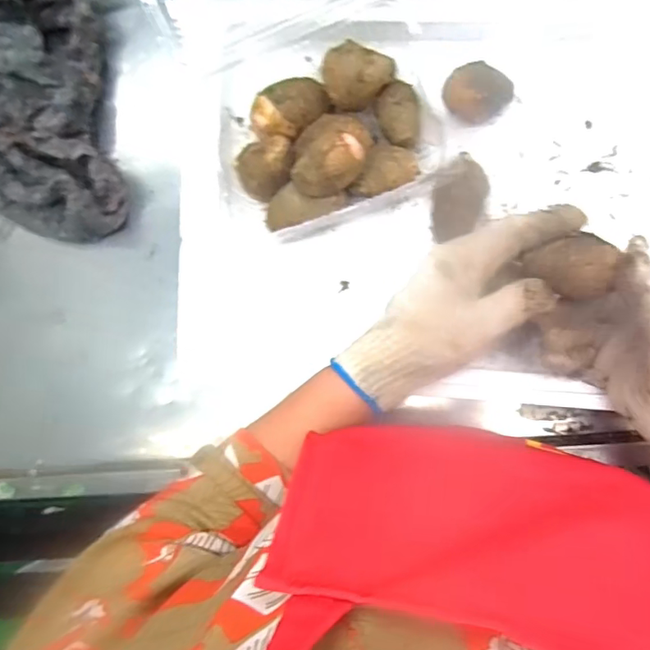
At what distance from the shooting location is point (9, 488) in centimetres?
51.5

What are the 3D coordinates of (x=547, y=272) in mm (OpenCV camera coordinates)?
(139, -31, 325)

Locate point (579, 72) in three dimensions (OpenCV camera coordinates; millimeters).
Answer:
(197, -188, 421)

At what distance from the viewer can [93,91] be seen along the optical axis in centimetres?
52.4

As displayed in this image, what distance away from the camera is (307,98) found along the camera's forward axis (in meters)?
0.440

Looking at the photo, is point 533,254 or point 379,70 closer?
point 533,254

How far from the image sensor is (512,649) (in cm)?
16.4

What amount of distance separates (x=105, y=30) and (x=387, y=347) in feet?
1.295

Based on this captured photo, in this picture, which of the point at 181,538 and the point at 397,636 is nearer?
the point at 397,636

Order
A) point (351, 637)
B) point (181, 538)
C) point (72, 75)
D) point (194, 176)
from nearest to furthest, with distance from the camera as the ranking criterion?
point (351, 637) → point (181, 538) → point (194, 176) → point (72, 75)

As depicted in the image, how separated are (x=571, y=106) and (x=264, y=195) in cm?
24.4

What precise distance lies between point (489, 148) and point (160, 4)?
0.838 ft

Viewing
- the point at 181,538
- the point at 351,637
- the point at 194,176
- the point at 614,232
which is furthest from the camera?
the point at 194,176

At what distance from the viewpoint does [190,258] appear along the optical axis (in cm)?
45.9

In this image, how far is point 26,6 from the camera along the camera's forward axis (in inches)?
20.62

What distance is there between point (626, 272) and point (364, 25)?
0.251 meters

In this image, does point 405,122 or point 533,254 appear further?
point 405,122

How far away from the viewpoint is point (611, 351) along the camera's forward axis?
354mm

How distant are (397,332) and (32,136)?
1.171ft

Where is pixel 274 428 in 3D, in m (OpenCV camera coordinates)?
(-0.029, 0.067, 0.337)

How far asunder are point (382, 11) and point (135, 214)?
10.53 inches

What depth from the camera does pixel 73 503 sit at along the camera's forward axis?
2.316 feet

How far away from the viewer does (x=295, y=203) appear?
17.06 inches
